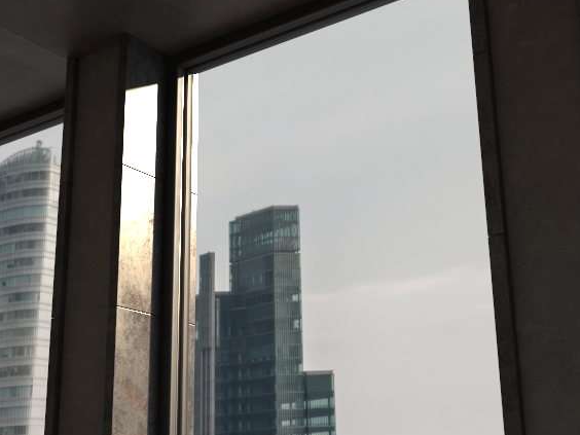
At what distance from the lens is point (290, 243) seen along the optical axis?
3495mm

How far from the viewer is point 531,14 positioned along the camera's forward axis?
285cm

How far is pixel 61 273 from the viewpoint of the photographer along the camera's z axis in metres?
3.76

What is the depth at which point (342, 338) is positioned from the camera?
3255 millimetres

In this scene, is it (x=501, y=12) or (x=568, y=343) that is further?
(x=501, y=12)

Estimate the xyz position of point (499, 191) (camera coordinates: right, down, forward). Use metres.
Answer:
(0.62, -0.08, 2.73)

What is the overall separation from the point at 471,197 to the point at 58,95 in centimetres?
228

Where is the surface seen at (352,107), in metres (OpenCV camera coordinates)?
(0.24, -0.42, 3.49)

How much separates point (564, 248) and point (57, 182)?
104 inches

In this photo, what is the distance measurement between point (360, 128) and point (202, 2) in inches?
33.7

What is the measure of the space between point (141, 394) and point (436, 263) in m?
1.28

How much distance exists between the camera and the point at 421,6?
11.2ft

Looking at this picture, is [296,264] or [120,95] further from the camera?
[120,95]

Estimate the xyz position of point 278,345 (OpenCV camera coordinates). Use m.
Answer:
(-0.05, 0.48, 3.41)

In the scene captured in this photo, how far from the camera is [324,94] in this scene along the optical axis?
11.8 feet

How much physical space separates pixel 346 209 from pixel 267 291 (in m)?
0.44

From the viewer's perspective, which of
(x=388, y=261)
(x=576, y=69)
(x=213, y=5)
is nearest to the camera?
(x=576, y=69)

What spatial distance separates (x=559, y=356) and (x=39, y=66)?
273 cm

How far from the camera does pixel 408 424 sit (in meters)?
3.03

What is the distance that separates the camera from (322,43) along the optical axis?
12.0 feet

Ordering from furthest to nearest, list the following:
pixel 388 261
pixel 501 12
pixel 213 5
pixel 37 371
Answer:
pixel 37 371, pixel 213 5, pixel 388 261, pixel 501 12

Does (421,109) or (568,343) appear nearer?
(568,343)

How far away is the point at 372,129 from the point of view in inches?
134
